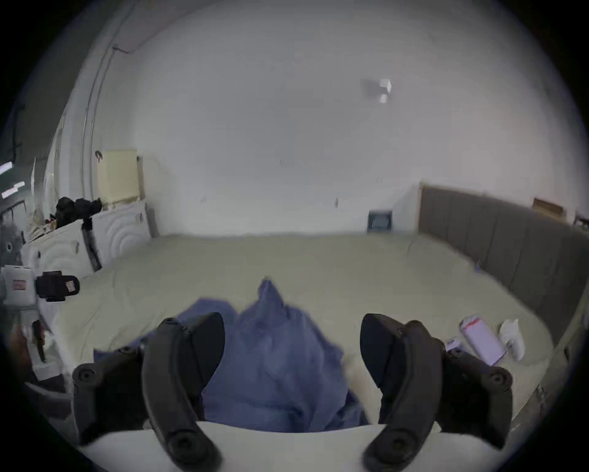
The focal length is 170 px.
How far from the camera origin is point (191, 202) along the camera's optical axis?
47.81 inches

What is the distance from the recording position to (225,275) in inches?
24.36

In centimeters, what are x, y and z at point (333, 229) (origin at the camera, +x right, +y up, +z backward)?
(26.3, 4.6, -115.6)

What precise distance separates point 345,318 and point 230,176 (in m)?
1.112

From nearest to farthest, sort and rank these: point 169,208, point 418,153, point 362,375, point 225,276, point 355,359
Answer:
point 362,375 → point 355,359 → point 225,276 → point 418,153 → point 169,208

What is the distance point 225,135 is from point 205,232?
75.2 centimetres

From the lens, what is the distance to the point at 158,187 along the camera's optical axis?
3.970 ft

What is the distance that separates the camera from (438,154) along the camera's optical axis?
2.900 ft

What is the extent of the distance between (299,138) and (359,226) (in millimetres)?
698

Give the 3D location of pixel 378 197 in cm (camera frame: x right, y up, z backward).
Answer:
(55.7, 25.7, -105.7)

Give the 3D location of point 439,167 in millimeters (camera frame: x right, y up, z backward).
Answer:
(1054, 505, -914)

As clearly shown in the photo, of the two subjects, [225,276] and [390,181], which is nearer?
[225,276]

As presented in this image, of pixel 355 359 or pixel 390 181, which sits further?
pixel 390 181

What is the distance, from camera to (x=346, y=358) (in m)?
0.283

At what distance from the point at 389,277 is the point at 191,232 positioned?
1410 mm

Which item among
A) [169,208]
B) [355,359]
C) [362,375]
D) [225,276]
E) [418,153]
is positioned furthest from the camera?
[169,208]

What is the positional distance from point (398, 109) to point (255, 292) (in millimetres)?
1358

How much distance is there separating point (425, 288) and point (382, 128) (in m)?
1.001

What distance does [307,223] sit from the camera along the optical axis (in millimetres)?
1161

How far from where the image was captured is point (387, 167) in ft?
3.238

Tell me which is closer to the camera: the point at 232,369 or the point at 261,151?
the point at 232,369

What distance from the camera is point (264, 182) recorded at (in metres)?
1.110

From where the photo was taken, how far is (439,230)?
2.394ft
